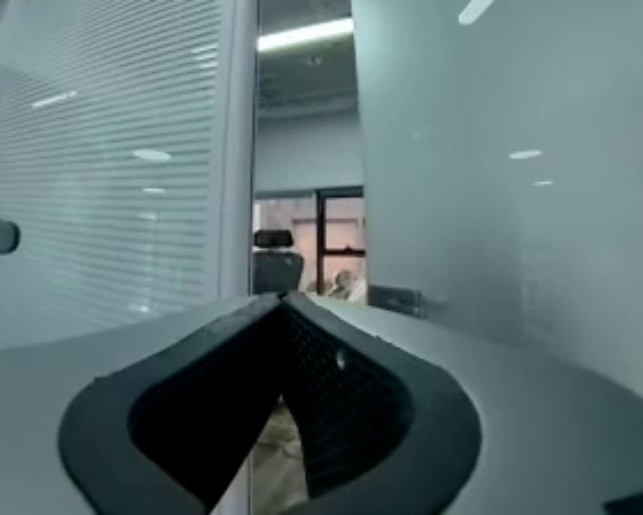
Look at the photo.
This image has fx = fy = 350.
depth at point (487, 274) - 65cm
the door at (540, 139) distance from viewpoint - 59cm
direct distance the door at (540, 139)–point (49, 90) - 127cm
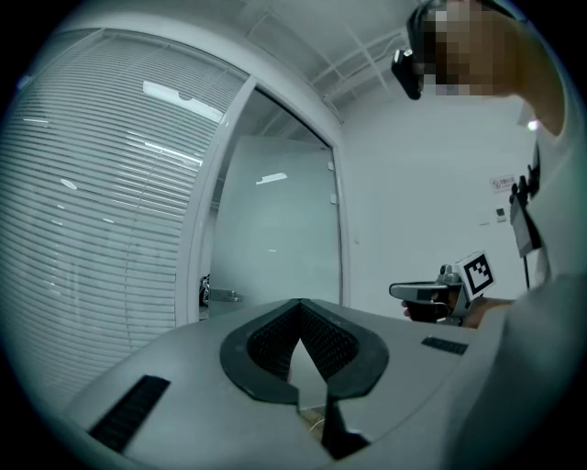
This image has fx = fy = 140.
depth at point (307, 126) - 103cm
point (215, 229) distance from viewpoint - 55cm
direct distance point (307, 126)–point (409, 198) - 108cm
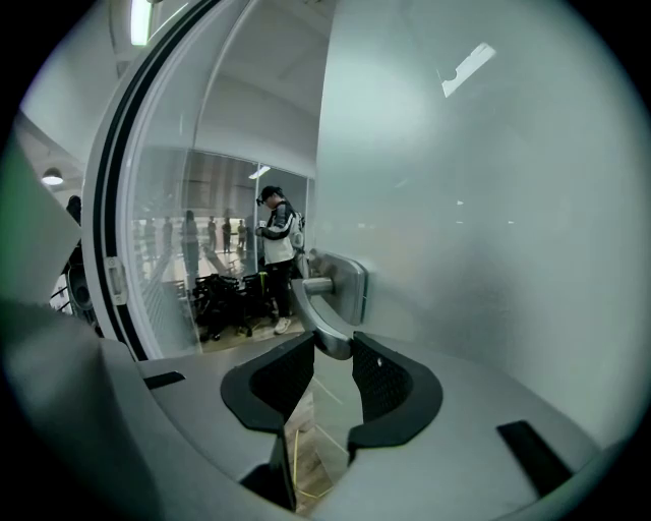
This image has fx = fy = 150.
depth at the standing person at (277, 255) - 141cm
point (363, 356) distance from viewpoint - 8cm
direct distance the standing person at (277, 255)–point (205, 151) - 202cm
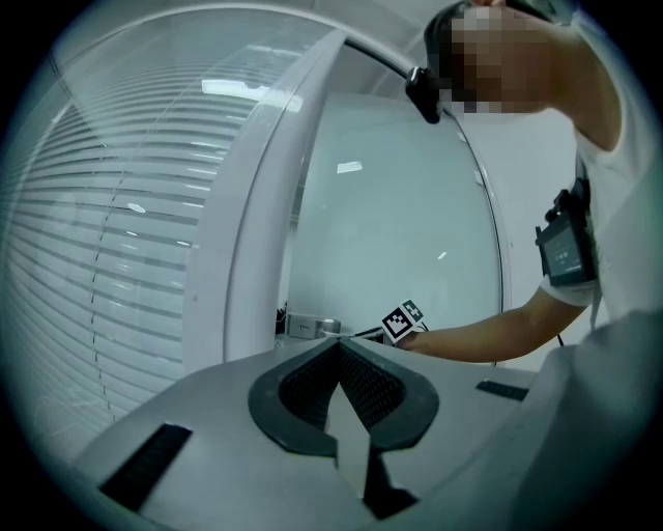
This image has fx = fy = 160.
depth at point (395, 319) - 33cm
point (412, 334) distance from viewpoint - 31cm
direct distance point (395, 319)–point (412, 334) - 5cm
